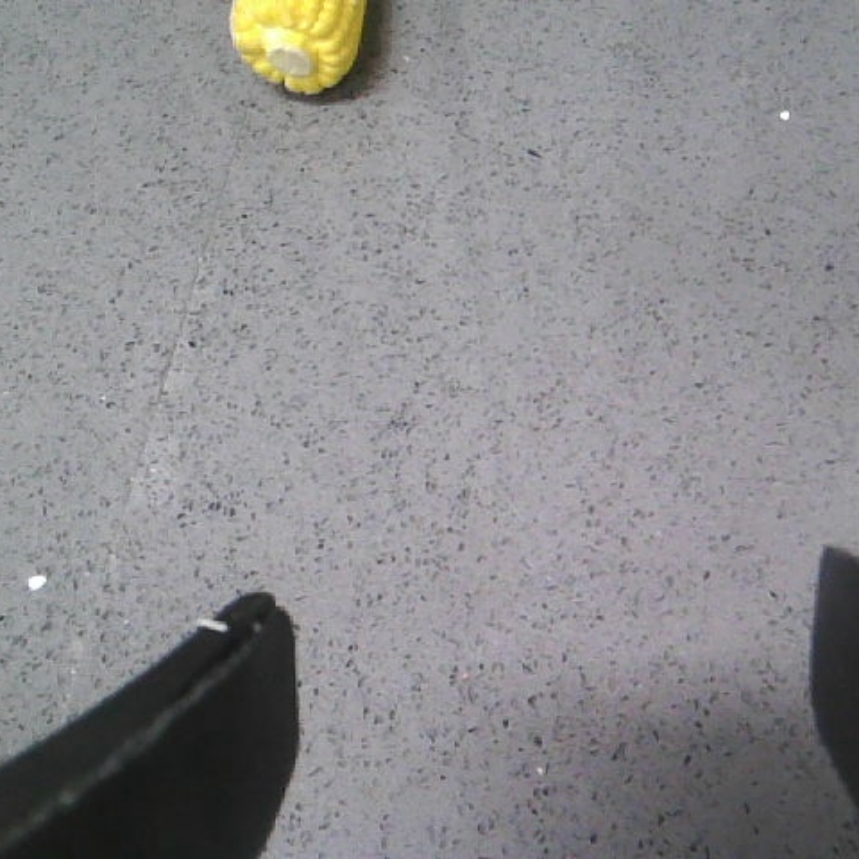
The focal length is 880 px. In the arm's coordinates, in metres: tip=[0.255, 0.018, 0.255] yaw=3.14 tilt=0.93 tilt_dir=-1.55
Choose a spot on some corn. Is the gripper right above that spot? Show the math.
Corn: at (299, 43)
Going straight down, the gripper lands at: (585, 819)
Offset right in the picture ~ -0.101 m
Offset up in the picture ~ 0.277 m
Picture right, in the arm's axes = (cos(yaw), sin(yaw)) = (cos(3.14), sin(3.14)) = (-1.000, 0.002)
Picture up, in the arm's axes = (-sin(yaw), cos(yaw)) = (-0.002, -1.000)
Move = offset right * picture right + offset up * picture up = -0.101 * (-1.000, 0.002) + 0.277 * (-0.002, -1.000) = (0.100, -0.277) m
Target = tip + move = (0.255, 0.018) + (0.100, -0.277) = (0.355, -0.259) m
Distance to move = sqrt(0.100**2 + (-0.277)**2) = 0.294 m
Lined up (within 0.02 m)? 0.294 >= 0.02, so no
